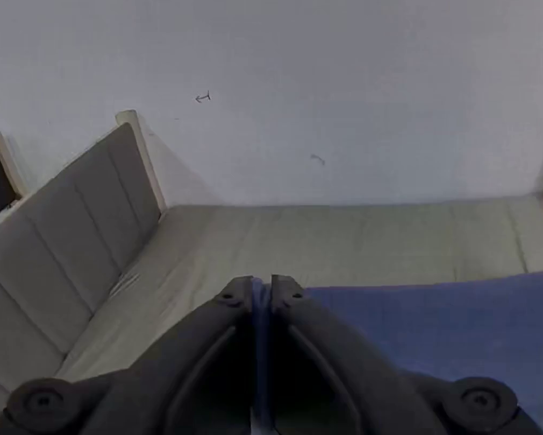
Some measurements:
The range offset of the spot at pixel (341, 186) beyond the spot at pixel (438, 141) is 15.3 cm.
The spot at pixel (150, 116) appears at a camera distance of 91.6 cm.
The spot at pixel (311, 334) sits 8.1 cm from the camera.
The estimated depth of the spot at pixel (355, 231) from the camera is 89.7 cm.
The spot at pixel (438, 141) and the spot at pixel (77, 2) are 123.8 cm apart.
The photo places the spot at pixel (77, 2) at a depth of 68.0 cm.
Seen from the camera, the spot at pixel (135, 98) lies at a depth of 88.3 cm.
